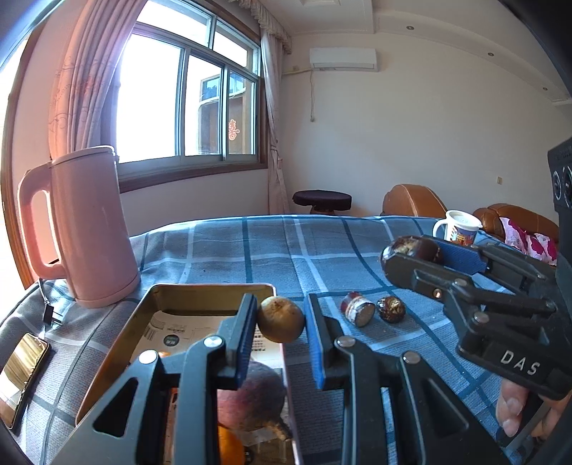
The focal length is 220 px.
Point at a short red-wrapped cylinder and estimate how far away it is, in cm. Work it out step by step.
Position in the image: (358, 309)
Edges: (348, 321), (365, 297)
Size in pixels = sqrt((365 - 348)^2 + (321 - 297)^2) = 29 px
Physical size ≈ 3.2 cm
Distance from the camera = focal length * physical size / size in pixels = 220 * 3.2 / 29 = 24.3 cm
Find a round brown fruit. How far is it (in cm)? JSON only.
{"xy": [281, 320], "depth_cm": 10.5}
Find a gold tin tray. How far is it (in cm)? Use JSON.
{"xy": [118, 343], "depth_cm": 14.0}
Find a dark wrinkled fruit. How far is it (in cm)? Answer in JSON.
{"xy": [392, 309], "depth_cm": 23.0}
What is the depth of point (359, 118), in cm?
205.2
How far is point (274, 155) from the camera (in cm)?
229.1
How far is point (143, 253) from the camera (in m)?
0.367
